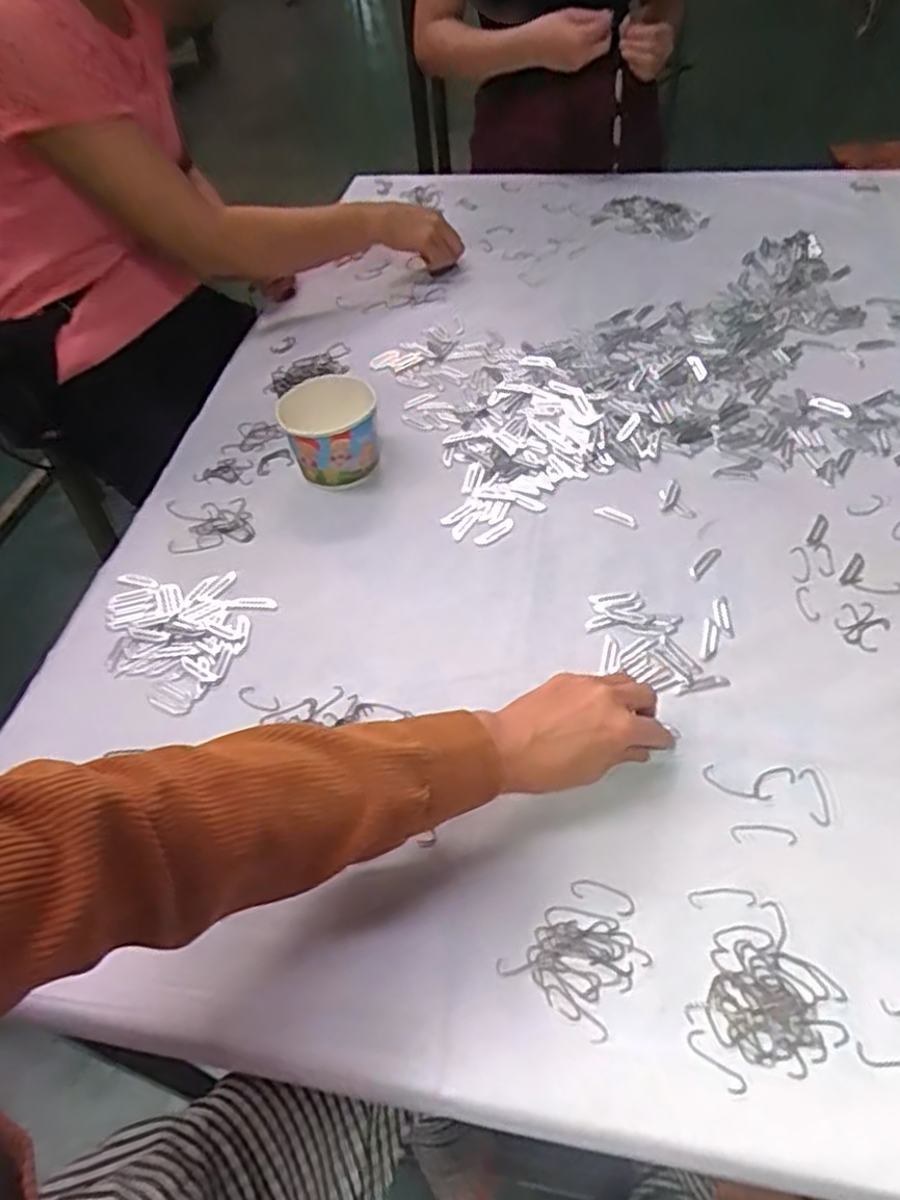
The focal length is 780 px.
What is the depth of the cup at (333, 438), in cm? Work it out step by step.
Endpoints: (329, 374), (328, 488)
True size ≈ 11.1 cm
Size in the image = √((329 - 328)² + (488 - 374)²) = 114 px
Distance = focal length × true size / size in the image = 780 × 11.1 / 114 = 75.9 cm
